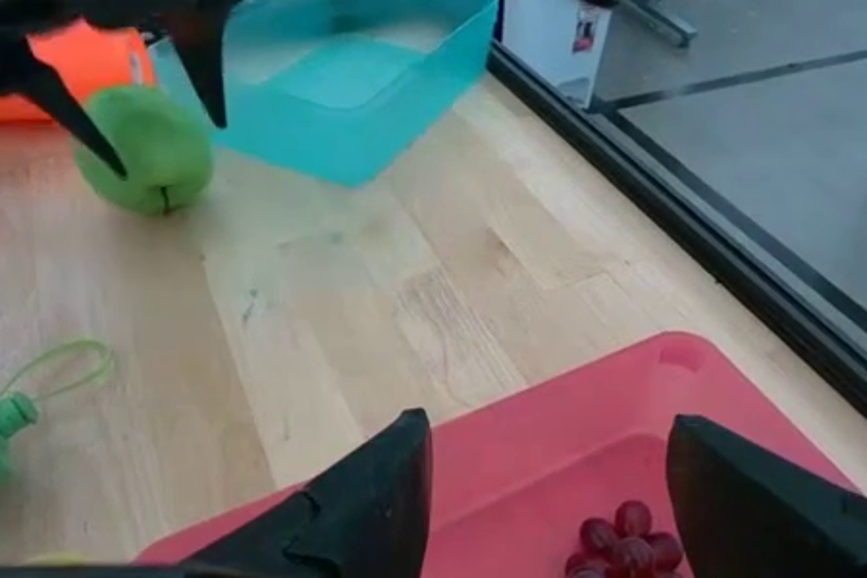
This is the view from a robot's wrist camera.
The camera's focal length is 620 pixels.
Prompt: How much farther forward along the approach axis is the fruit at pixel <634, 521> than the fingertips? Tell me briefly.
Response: Still 5.1 inches.

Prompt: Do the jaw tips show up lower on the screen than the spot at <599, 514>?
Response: No.

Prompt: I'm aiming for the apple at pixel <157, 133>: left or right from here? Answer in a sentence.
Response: I'm going with left.

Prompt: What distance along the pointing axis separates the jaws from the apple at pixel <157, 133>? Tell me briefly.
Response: 11.5 inches from the fingertips.

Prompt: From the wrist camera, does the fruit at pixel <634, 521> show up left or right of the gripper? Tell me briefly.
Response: Right!

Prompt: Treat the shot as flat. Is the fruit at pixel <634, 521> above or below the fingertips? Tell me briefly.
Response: In the shot, the fruit at pixel <634, 521> is below the fingertips.

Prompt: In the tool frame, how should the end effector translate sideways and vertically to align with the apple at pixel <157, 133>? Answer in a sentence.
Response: You'd move 8.2 inches left and 1.4 inches up.

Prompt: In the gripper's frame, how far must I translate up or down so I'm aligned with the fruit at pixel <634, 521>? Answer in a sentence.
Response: You'd move 4.7 inches down.

